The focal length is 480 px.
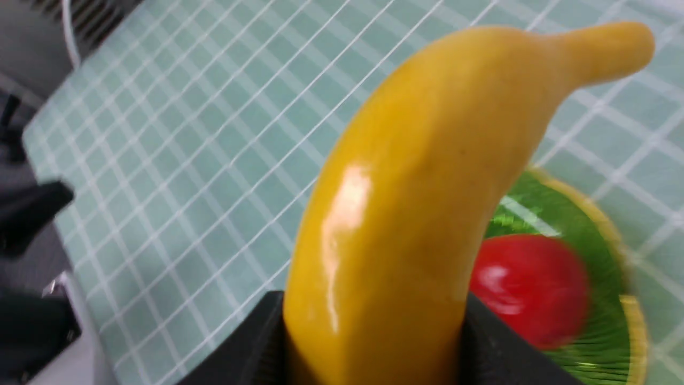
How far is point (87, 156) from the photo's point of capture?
0.574m

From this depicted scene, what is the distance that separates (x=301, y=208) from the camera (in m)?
0.447

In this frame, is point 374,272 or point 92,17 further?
point 92,17

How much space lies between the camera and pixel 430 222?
8.3cm

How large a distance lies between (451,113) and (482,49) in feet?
0.051

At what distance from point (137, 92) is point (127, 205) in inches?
5.82

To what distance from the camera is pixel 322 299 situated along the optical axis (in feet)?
0.285

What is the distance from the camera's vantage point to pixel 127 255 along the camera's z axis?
499mm

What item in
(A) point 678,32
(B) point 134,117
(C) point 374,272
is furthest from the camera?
(B) point 134,117

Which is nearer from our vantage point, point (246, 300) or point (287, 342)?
point (287, 342)

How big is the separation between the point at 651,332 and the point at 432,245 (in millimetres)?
315

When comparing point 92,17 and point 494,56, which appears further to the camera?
point 92,17

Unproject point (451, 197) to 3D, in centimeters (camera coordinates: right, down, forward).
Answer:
(1.9, 0.0, 8.4)

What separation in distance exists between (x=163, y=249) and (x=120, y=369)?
117mm

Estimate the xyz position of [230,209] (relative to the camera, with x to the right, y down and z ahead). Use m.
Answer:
(-0.109, 0.012, 0.474)

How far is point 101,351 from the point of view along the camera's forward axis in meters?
0.472

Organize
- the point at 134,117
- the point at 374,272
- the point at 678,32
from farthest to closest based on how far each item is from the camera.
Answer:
the point at 134,117, the point at 678,32, the point at 374,272

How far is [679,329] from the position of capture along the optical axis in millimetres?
316

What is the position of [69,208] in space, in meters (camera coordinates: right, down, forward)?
(-0.312, 0.013, 0.557)

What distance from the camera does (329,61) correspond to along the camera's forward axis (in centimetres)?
51.3

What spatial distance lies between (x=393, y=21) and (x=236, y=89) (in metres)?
0.184

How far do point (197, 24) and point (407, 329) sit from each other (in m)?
0.586

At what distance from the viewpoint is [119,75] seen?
0.606m
